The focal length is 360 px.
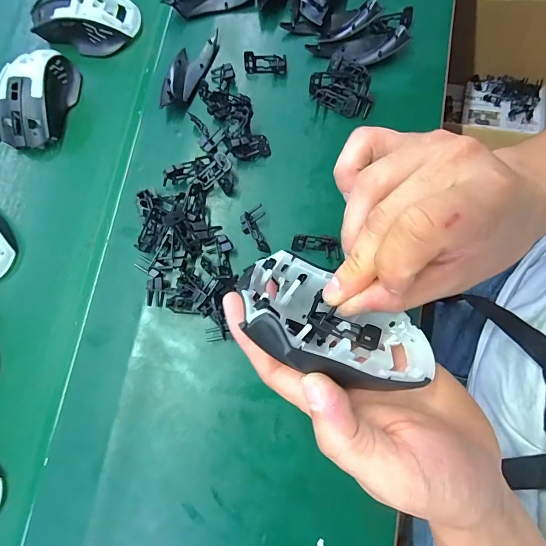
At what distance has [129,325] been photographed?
32.9 cm

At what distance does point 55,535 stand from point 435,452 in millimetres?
314

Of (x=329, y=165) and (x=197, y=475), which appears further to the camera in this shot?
(x=329, y=165)

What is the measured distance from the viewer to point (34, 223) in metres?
0.361

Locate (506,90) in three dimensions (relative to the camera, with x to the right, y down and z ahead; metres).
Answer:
(0.564, -0.442, 0.870)

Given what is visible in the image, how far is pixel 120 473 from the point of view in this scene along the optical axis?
1.014 ft

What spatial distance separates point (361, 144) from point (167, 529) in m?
0.331

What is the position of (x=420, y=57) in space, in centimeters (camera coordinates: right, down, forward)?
(15.2, -22.2, 37.1)

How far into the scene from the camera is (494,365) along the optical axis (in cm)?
34.2

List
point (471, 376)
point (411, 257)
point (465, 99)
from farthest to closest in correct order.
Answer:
1. point (465, 99)
2. point (471, 376)
3. point (411, 257)

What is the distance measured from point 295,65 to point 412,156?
9.70 inches

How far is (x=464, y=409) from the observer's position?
211mm

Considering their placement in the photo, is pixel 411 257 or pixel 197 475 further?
pixel 197 475

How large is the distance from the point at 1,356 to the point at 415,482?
36.0 centimetres

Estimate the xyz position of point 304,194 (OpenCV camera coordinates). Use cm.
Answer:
(3.0, -7.6, 34.7)

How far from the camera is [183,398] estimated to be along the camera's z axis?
31.8 cm

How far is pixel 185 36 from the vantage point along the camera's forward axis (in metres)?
0.374

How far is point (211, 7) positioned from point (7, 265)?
1.105 ft

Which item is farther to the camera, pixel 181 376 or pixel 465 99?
pixel 465 99

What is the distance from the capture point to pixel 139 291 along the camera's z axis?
0.332 metres

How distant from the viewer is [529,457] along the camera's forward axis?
0.301 meters

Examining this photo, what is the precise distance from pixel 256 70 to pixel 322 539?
1.430ft

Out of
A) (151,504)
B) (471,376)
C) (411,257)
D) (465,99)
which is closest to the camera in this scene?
(411,257)
